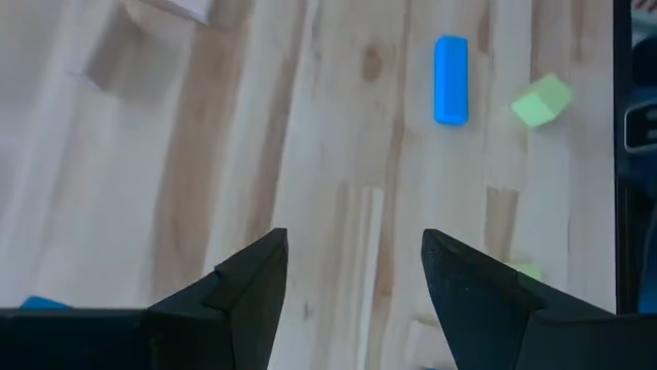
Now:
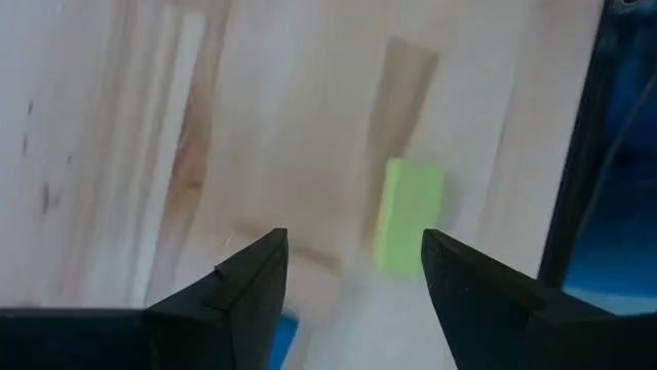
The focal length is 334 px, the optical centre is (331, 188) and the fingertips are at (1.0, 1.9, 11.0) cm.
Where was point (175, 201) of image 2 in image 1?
[376, 305]
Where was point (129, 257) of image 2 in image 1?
[353, 347]
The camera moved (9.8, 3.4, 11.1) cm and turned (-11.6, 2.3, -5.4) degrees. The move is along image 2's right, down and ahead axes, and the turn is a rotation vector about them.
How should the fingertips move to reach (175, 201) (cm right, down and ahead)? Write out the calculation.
In image 1: (376, 305)
Lens distortion: small
With the camera's turn undone = (376, 305) rotated by (11.6, -2.3, 5.4) degrees = (353, 236)
Shift in x = 353 - 175 = 178 px
Pixels from centre = 353 - 331 = 22 px
Depth = (focal length × move right - pixels from centre × move ahead) / shift = (334 × 9.8 - 22 × 11.1) / 178 = (3273.2 - 244.2) / 178 = 3029 / 178 = 17.0 cm
Right of the camera = (x - centre x) × depth / focal length = (175 - 331) × 17.0 / 334 = -7.9 cm
Down from the camera = (y - centre y) × depth / focal length = (201 - 188) × 17.0 / 334 = 0.7 cm
From the fingertips = (right, down, depth) - fingertips = (-7.9, 0.7, 17.0) - (1.0, 1.9, 11.0) = (-8.9, -1.2, 6.0) cm
Would closing now pinch that exact spot? no
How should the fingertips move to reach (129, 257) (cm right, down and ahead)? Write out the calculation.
In image 1: (353, 347)
Lens distortion: small
With the camera's turn undone = (353, 347) rotated by (11.6, -2.3, 5.4) degrees = (328, 271)
Shift in x = 328 - 129 = 199 px
Pixels from centre = 328 - 331 = -3 px
Depth = (focal length × move right - pixels from centre × move ahead) / shift = (334 × 9.8 - (-3) × 11.1) / 199 = (3273.2 - (-33.3)) / 199 = 3306.5 / 199 = 16.6 cm
Right of the camera = (x - centre x) × depth / focal length = (129 - 331) × 16.6 / 334 = -10.0 cm
Down from the camera = (y - centre y) × depth / focal length = (257 - 188) × 16.6 / 334 = 3.4 cm
From the fingertips = (right, down, depth) - fingertips = (-10.0, 3.4, 16.6) - (1.0, 1.9, 11.0) = (-11.0, 1.5, 5.6) cm
Would closing now pinch that exact spot? no
